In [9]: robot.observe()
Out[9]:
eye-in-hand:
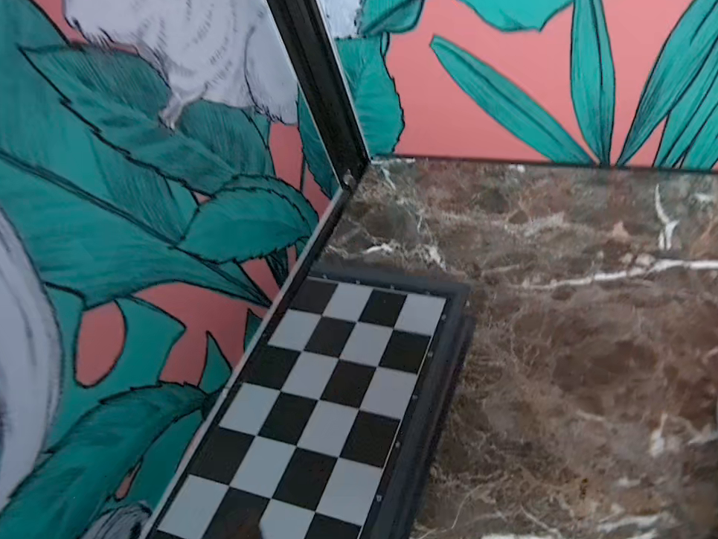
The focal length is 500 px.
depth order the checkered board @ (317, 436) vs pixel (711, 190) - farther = pixel (711, 190)
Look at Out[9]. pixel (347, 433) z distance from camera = 30.3 centimetres
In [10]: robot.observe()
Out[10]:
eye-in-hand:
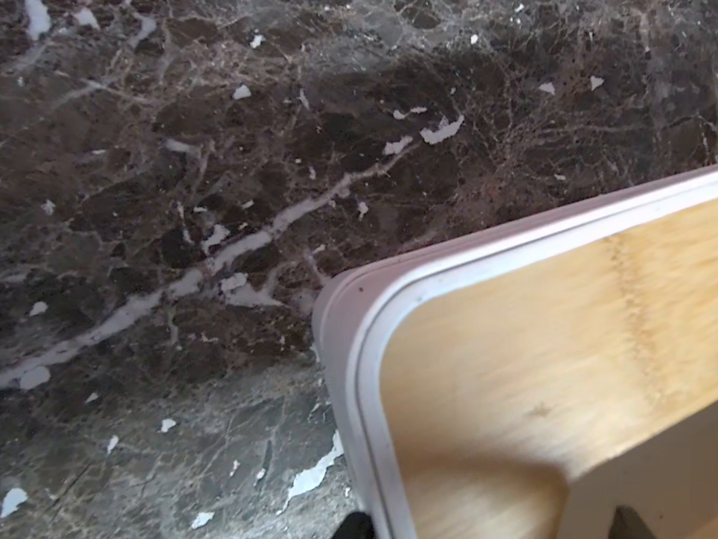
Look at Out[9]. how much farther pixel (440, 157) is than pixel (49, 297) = 17.8 centimetres
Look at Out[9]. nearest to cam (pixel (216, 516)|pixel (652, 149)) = pixel (216, 516)
